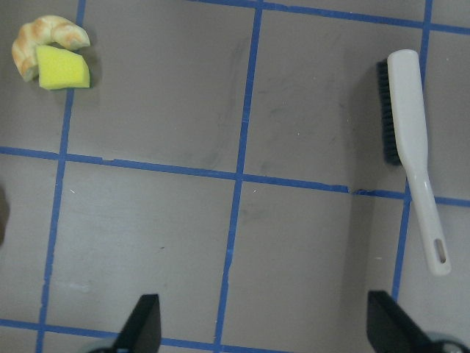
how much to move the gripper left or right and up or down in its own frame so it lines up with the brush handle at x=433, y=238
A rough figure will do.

right 23 cm / down 4 cm

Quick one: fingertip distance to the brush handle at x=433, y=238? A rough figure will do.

34 cm

